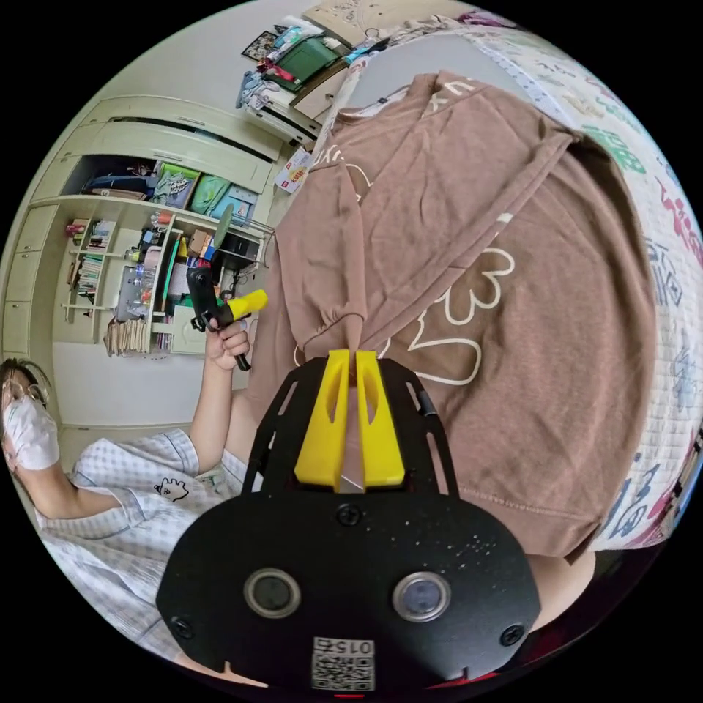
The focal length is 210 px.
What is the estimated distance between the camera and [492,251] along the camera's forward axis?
5.67 inches

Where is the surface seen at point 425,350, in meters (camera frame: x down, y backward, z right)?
(-0.004, -0.186, 0.071)

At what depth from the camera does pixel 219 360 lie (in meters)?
0.34

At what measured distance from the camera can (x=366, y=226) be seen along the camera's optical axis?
0.24m

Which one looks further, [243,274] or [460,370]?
[243,274]

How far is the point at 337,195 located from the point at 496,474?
1.374 ft

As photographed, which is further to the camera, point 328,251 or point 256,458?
point 328,251

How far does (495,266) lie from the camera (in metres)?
0.14

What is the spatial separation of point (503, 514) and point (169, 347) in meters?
2.13

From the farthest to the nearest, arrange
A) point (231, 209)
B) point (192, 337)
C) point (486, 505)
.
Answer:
point (192, 337)
point (231, 209)
point (486, 505)

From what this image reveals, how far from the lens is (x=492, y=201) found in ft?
0.44

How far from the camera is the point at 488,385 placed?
0.473 feet

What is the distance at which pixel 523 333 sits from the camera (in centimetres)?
12.8

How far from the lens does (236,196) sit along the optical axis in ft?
4.75

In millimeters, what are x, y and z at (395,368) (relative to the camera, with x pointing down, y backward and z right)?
(7, -101, 23)

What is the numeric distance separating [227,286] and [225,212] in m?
1.03

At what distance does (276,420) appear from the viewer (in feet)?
0.25

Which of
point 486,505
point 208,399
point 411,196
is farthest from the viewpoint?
point 208,399

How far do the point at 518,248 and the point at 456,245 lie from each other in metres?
0.06

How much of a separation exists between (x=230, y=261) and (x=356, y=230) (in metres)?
1.96

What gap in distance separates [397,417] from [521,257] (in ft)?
0.57

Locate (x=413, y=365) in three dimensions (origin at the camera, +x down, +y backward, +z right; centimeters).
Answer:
(1.0, -19.3, 6.1)

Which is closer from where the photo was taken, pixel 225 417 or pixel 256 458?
pixel 256 458
